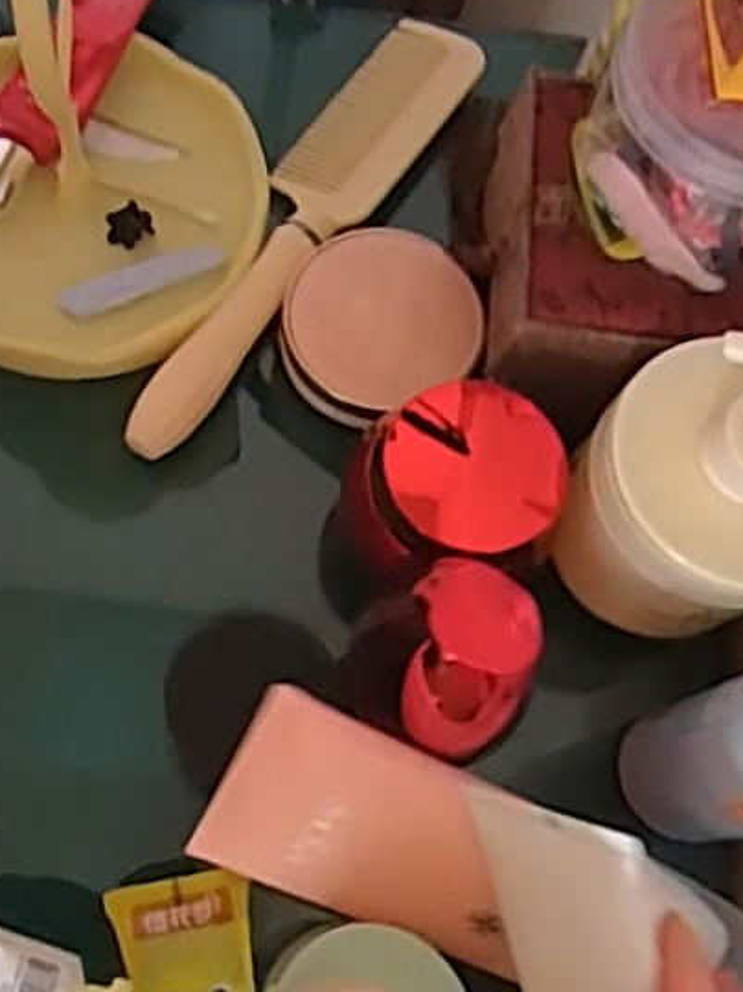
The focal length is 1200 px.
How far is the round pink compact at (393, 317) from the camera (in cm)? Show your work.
Endpoints: (278, 328), (484, 328)
True size ≈ 7.6 cm
Apparent size = 484 − 278 = 206 px
Distance = focal length × true size / apparent size = 1200 × 7.6 / 206 = 44.3 cm
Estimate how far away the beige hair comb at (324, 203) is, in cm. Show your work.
Endpoints: (455, 31), (122, 435)
True size ≈ 20.4 cm
Apparent size = √((455 − 122)² + (435 − 31)²) = 524 px
Distance = focal length × true size / apparent size = 1200 × 20.4 / 524 = 46.7 cm
